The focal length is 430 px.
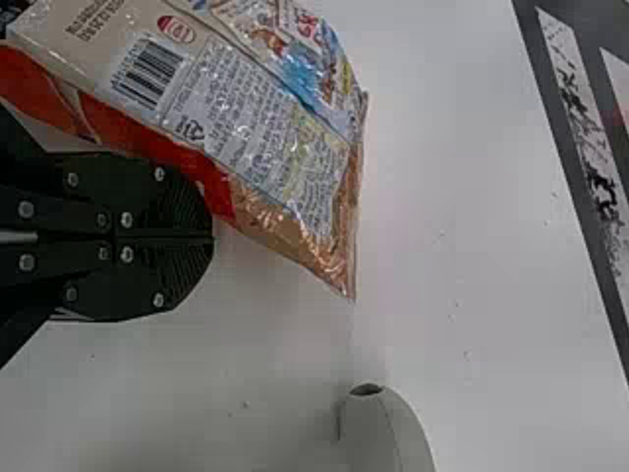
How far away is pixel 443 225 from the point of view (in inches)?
12.90

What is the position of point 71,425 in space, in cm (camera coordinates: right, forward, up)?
(-9.9, 18.2, -7.8)

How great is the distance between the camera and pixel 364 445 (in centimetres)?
17.8

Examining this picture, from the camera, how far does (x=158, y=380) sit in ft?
0.663

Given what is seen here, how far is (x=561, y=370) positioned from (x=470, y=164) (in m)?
0.193

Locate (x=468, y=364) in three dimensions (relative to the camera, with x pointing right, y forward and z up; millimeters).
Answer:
(110, 297, -92)

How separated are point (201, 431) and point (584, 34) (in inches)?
135.53

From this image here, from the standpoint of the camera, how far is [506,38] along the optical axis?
0.476 metres

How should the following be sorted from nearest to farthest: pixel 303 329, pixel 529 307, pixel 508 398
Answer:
pixel 303 329 < pixel 508 398 < pixel 529 307

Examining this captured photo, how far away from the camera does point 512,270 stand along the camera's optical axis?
35.3 cm

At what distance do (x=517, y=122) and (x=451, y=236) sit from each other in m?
0.190

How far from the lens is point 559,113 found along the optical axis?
2.171 metres

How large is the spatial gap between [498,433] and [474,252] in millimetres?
134

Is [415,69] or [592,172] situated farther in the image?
[592,172]

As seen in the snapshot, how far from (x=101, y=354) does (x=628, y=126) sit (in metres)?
3.313

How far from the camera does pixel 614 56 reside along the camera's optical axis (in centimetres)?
288.9

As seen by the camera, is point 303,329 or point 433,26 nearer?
point 303,329

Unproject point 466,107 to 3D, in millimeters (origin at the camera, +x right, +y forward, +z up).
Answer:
(144, 393, 122)

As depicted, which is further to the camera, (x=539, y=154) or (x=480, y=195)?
(x=539, y=154)

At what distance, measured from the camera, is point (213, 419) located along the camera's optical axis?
0.681 feet

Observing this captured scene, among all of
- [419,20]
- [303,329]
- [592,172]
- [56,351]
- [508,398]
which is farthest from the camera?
[592,172]

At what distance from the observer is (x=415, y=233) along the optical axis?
31.1cm
